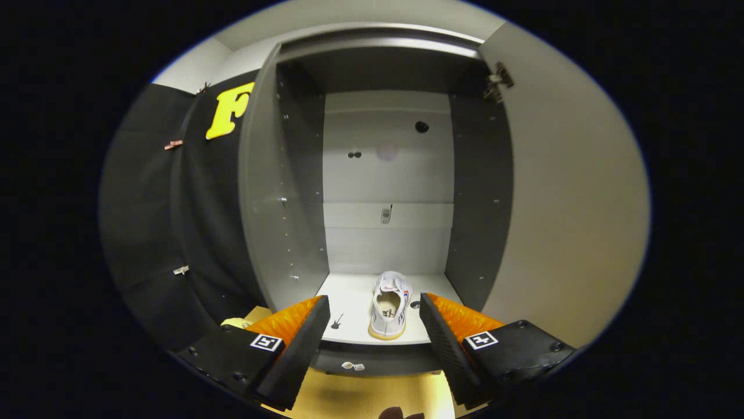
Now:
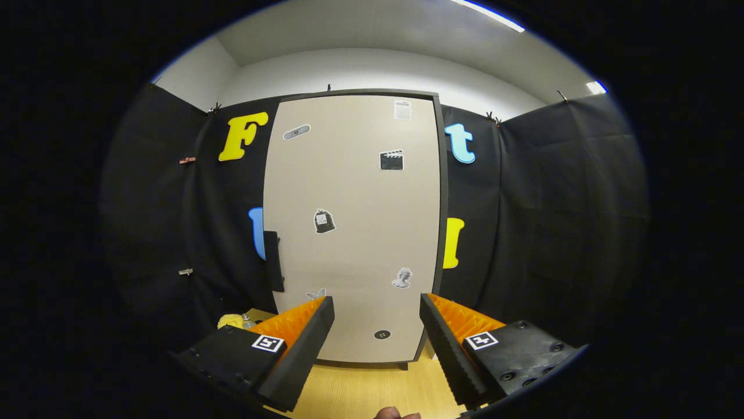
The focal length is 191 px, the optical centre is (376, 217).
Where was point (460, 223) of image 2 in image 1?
hidden
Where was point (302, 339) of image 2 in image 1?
on the gripper
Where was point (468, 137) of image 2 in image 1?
hidden
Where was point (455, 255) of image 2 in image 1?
hidden
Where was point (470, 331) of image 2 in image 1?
on the gripper
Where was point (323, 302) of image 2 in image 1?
on the gripper
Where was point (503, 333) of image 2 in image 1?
on the gripper
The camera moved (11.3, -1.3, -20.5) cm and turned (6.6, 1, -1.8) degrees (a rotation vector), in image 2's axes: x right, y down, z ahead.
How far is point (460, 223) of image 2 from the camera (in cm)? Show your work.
Match in image 1: hidden, so can't triangulate
Estimated depth: about 85.0 cm
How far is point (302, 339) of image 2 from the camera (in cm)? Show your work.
Match in image 1: it moves with the camera, so can't triangulate
Estimated depth: about 8.2 cm
